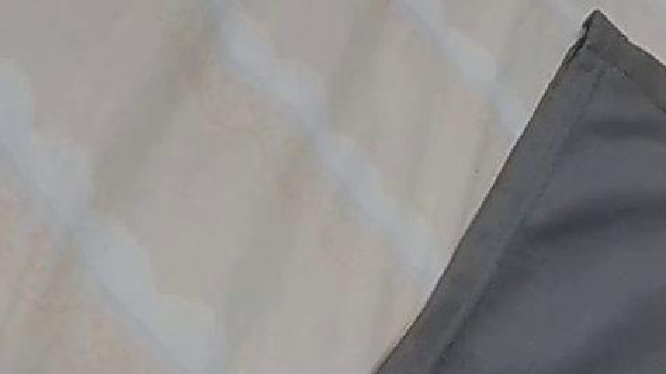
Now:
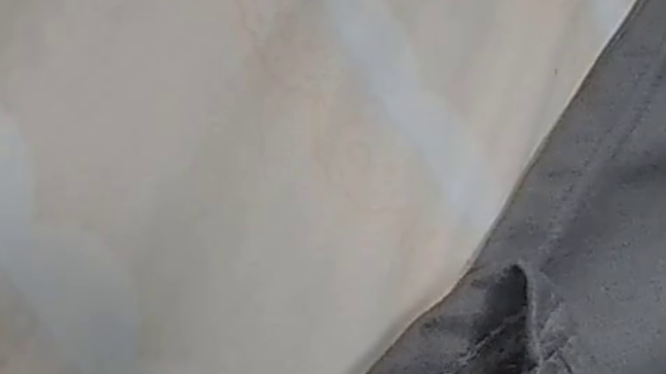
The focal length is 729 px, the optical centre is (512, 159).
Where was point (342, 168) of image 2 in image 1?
[338, 249]
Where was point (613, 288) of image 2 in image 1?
[533, 314]
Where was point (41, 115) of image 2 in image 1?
[155, 232]
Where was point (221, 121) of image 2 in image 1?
[261, 227]
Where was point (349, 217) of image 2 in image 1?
[346, 279]
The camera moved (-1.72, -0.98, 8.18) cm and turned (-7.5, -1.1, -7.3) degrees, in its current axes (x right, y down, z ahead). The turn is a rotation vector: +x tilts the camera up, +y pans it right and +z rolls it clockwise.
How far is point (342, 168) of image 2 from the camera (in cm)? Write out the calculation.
In image 1: (338, 249)
Lens distortion: small
Without the rotation = (338, 249) rotated by (7.5, 1.1, 7.3) degrees = (350, 132)
Shift in y = 132 - 168 = -36 px
Pixels from centre = 132 - 159 = -27 px
Depth = (focal length · move down - pixels from centre · move ahead) / shift = (729 · (-0.98) - (-27) · 8.18) / (-36) = (-714.42 - (-220.86)) / (-36) = -493.56 / (-36) = 13.7 cm
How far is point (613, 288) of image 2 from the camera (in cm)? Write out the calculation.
In image 1: (533, 314)
Lens distortion: small
Without the rotation = (533, 314) rotated by (7.5, 1.1, 7.3) degrees = (533, 219)
Shift in x = 533 - 613 = -80 px
Pixels from centre = 533 - 512 = 21 px
Depth = (focal length · move right - pixels from centre · move ahead) / shift = (729 · (-1.72) - 21 · 8.18) / (-80) = (-1253.88 - 171.78) / (-80) = -1425.66 / (-80) = 17.8 cm
